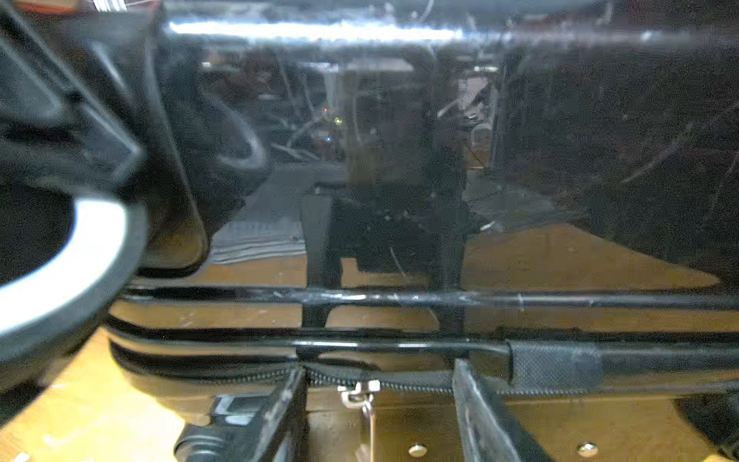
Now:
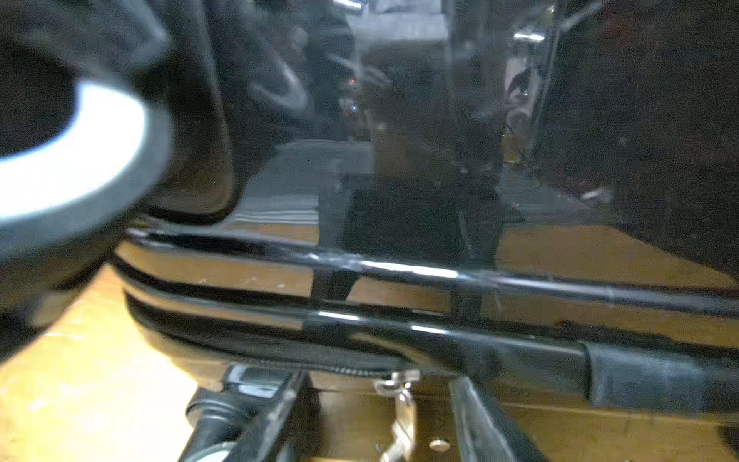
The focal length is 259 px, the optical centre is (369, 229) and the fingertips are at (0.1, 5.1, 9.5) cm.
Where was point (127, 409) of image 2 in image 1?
[114, 453]
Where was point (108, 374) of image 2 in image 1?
[94, 421]
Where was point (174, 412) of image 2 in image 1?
[162, 452]
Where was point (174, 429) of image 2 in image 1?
out of view
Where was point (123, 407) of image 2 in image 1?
[110, 452]
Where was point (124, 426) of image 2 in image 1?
out of view
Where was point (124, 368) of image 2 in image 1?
[110, 413]
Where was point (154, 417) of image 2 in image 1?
[143, 458]
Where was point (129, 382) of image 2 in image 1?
[115, 426]
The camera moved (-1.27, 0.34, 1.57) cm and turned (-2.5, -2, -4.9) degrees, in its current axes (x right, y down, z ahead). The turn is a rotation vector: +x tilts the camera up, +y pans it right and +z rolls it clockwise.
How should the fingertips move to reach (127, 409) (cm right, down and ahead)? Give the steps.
In image 1: (114, 453)
Lens distortion: small
Corrected for the turn = (114, 453) rotated by (2.5, 2, 4.9) degrees = (123, 407)
Parallax in x = 123 − 127 = -4 px, too small to triangulate
Depth by eye ≈ 17.9 cm
Right of the camera ≈ -16.8 cm
Down from the camera ≈ 11.6 cm
From the fingertips = (right, down, depth) − fingertips = (-16.8, 11.6, 17.9) − (0.1, 5.1, 9.5) = (-16.9, 6.5, 8.4) cm
Would the fingertips close on that exact spot? no
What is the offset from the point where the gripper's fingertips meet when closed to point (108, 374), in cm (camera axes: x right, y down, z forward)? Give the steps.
In image 1: (94, 421)
Lens distortion: small
Corrected for the turn = (94, 421) rotated by (2.5, 2, 4.9) degrees = (106, 376)
Parallax in x = 106 − 108 = -2 px, too small to triangulate
Depth by eye ≈ 19.8 cm
Right of the camera ≈ -20.0 cm
Down from the camera ≈ 10.4 cm
From the fingertips = (right, down, depth) − fingertips = (-20.0, 10.4, 19.8) − (0.1, 5.1, 9.5) = (-20.1, 5.3, 10.3) cm
Would the fingertips close on that exact spot? no
